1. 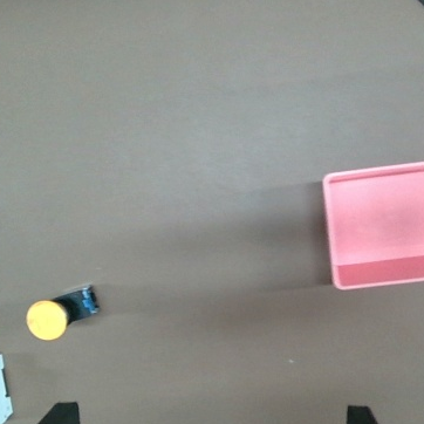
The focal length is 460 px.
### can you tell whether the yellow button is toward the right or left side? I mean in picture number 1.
Left

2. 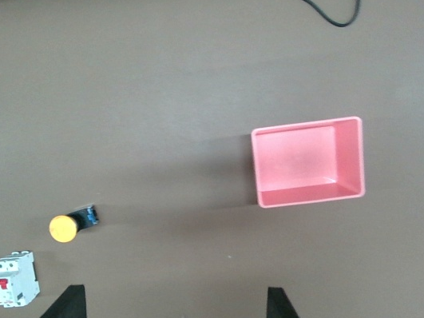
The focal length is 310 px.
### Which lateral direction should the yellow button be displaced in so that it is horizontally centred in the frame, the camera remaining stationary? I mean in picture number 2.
Right

